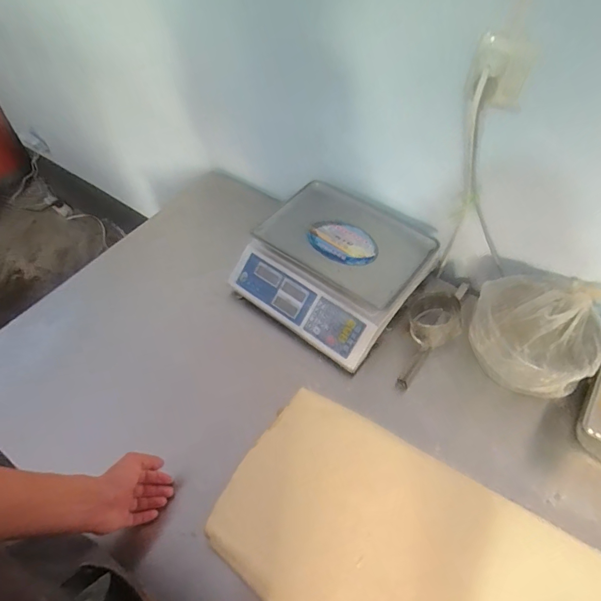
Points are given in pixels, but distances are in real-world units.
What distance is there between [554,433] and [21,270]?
2.694 meters

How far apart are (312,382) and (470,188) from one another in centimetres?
47.4

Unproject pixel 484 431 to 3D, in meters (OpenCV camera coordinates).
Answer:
(0.378, 0.270, 0.836)

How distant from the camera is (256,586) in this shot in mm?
598

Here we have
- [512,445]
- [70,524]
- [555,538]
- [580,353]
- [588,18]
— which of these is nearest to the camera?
[70,524]

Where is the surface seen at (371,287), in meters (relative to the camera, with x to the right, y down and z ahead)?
(0.141, -0.026, 0.801)

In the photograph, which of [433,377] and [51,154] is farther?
[51,154]

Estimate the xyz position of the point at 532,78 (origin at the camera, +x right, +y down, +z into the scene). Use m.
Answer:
(0.353, -0.338, 0.619)

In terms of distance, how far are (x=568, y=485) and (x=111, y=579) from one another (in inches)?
27.80

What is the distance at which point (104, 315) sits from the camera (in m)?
0.987

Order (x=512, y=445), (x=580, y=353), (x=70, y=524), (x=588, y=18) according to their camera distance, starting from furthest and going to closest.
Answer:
(x=512, y=445)
(x=580, y=353)
(x=588, y=18)
(x=70, y=524)

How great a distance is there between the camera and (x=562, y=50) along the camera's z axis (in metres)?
0.593

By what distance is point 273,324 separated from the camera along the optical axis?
0.888 metres

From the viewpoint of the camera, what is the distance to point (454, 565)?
603mm

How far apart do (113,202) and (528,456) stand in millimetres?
2223

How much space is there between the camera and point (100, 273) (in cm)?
100.2

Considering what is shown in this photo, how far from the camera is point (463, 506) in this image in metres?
0.650

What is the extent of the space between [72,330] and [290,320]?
53.7 centimetres

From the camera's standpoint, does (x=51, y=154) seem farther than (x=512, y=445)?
Yes

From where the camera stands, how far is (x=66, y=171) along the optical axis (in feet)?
7.618

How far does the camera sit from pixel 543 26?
57.3 centimetres

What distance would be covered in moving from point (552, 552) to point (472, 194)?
59.8 centimetres

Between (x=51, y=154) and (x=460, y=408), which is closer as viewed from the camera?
(x=460, y=408)
